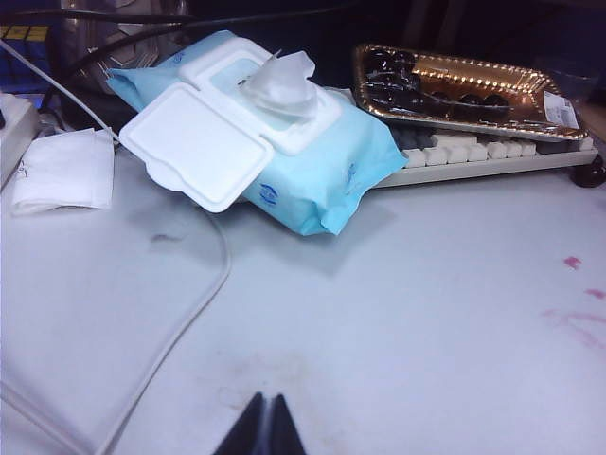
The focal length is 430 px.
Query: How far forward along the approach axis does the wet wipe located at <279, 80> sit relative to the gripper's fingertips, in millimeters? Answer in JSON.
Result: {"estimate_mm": 294}
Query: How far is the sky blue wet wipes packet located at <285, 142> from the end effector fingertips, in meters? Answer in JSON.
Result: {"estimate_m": 0.240}
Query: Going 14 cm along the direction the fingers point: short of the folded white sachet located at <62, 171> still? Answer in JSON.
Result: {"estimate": true}
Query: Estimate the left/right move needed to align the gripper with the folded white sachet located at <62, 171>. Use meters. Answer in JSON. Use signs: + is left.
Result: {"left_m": 0.202}
